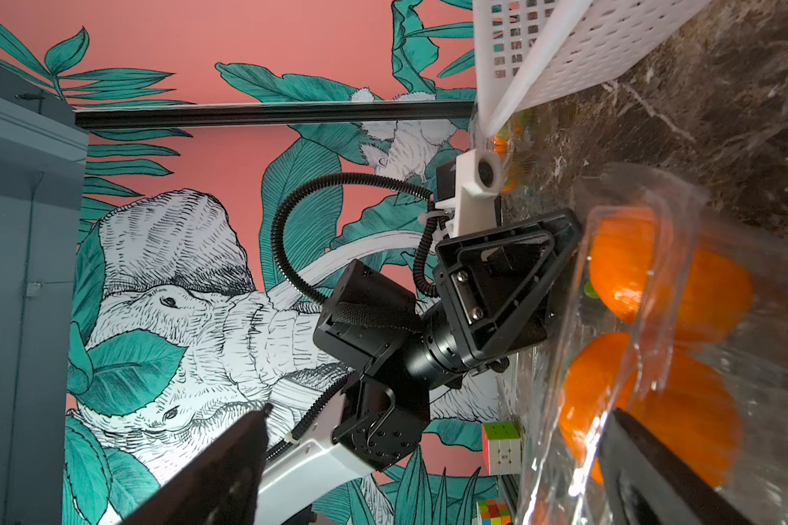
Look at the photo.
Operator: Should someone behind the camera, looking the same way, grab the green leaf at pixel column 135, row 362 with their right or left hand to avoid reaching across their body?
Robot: left
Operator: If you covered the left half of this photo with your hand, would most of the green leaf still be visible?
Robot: no
